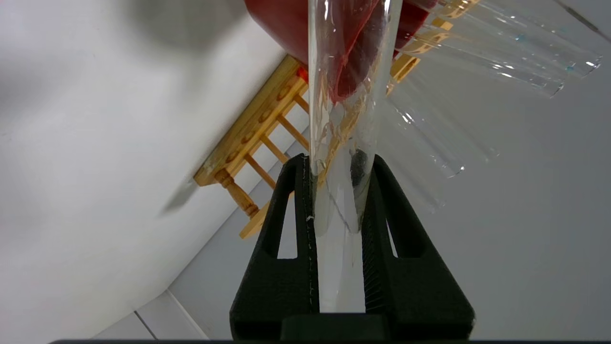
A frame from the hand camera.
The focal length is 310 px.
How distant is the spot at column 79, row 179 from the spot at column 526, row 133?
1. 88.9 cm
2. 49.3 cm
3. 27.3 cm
2.

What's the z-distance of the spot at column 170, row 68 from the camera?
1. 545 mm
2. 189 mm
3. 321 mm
2.

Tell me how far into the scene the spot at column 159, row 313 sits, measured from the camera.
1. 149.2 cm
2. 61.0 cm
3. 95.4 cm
2.

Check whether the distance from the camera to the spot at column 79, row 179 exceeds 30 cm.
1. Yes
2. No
2.

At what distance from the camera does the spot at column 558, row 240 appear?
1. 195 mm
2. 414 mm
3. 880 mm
2.

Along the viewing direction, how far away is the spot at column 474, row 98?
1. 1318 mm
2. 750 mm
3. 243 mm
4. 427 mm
4.

